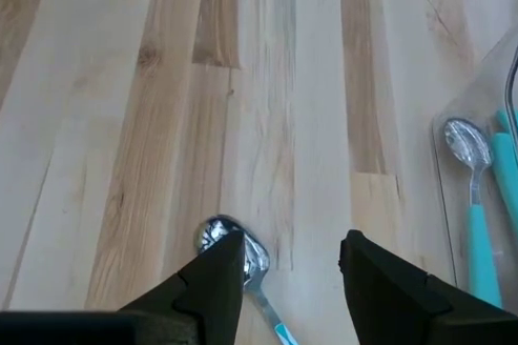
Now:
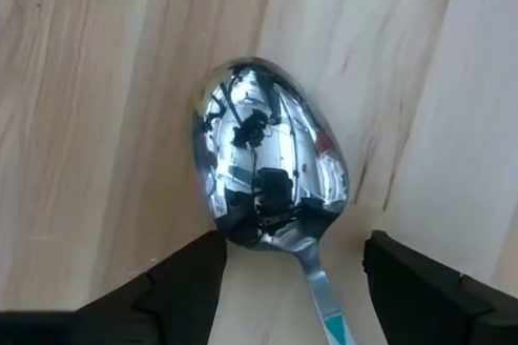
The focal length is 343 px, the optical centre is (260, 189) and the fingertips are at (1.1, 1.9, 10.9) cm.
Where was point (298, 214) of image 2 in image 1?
[249, 273]
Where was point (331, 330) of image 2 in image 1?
[280, 333]
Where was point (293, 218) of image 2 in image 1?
[248, 274]
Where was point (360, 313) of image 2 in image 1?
[293, 323]
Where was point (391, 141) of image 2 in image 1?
[287, 237]
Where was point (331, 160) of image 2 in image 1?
[260, 249]
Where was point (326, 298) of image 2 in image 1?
[273, 316]
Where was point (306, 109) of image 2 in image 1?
[245, 231]
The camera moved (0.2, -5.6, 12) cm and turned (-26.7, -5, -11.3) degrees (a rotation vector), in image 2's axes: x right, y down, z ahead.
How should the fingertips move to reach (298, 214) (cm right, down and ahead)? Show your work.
Match in image 1: (249, 273)
Lens distortion: small
Corrected for the turn = (249, 273) rotated by (26.7, 5, 11.3) degrees = (279, 110)
Shift in y = 110 - 214 = -104 px
Pixels from centre = 110 - 189 = -79 px
Depth = (focal length * move down - pixels from centre * move ahead) / shift = (343 * (-5.6) - (-79) * 12) / (-104) = (-1920.8 - (-948)) / (-104) = -972.8 / (-104) = 9.4 cm
Right of the camera = (x - centre x) * depth / focal length = (298 - 260) * 9.4 / 343 = 1.0 cm
Down from the camera = (y - centre y) * depth / focal length = (214 - 189) * 9.4 / 343 = 0.7 cm
Offset = (right, down, depth) - fingertips = (1.0, 0.7, 9.4) - (1.1, 1.9, 10.9) = (-0.1, -1.2, -1.5) cm
Would closing now pinch that exact spot? maybe
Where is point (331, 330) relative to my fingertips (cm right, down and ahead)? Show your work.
Match in image 1: (280, 333)
Lens distortion: small
Corrected for the turn = (280, 333) rotated by (26.7, 5, 11.3) degrees = (296, 171)
Shift in y = 171 - 330 = -159 px
Pixels from centre = 171 - 189 = -18 px
Depth = (focal length * move down - pixels from centre * move ahead) / shift = (343 * (-5.6) - (-18) * 12) / (-159) = (-1920.8 - (-216)) / (-159) = -1704.8 / (-159) = 10.7 cm
Right of the camera = (x - centre x) * depth / focal length = (331 - 260) * 10.7 / 343 = 2.2 cm
Down from the camera = (y - centre y) * depth / focal length = (330 - 189) * 10.7 / 343 = 4.4 cm
Offset = (right, down, depth) - fingertips = (2.2, 4.4, 10.7) - (1.1, 1.9, 10.9) = (1.1, 2.5, -0.2) cm
Would closing now pinch that exact spot? no
